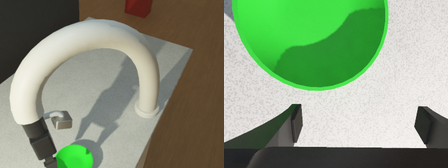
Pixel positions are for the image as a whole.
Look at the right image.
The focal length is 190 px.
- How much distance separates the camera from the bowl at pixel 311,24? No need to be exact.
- Around 16cm
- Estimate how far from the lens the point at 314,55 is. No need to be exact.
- Around 17cm
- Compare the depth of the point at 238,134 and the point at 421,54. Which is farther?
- The point at 421,54
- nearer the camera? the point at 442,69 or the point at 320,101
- The point at 320,101
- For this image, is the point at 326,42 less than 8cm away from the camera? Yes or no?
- No
